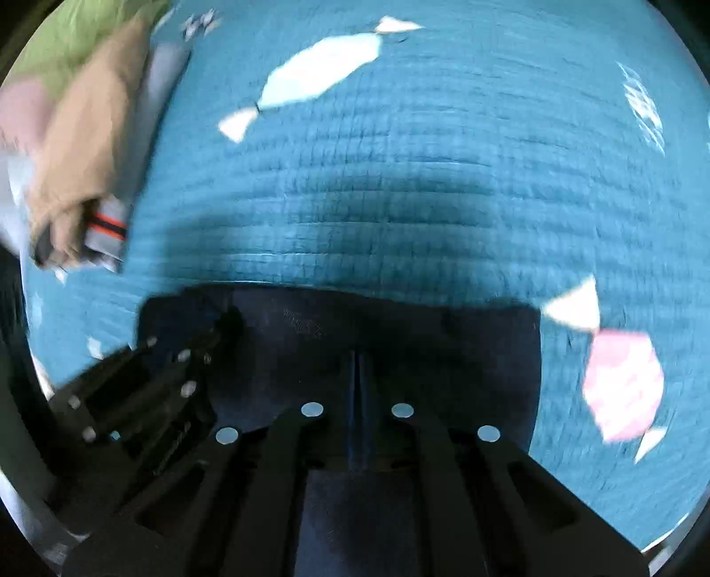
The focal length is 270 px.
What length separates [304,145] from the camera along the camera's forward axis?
0.173 metres

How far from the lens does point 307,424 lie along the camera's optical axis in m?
0.077

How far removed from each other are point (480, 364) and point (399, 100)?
178 mm

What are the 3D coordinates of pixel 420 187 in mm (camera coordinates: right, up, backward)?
(39, 62, -152)

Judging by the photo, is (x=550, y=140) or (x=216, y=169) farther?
(x=216, y=169)

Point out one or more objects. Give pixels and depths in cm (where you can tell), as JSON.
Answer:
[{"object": "blanket", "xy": [621, 386]}, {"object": "garment", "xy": [400, 329], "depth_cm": 13.4}]

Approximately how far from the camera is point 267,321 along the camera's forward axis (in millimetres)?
150

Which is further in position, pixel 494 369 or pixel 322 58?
pixel 322 58

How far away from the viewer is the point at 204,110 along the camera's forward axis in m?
0.205

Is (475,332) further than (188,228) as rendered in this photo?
No

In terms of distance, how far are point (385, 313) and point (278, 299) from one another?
61 millimetres

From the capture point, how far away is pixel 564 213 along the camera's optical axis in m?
0.128

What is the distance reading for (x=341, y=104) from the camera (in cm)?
16.8

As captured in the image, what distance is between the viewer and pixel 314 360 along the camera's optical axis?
140 mm

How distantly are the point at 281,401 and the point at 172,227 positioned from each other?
0.182m

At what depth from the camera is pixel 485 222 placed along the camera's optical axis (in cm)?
14.1

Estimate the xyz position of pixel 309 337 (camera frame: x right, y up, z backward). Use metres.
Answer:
(-0.024, -0.025, -0.143)

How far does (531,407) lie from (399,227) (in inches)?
5.02
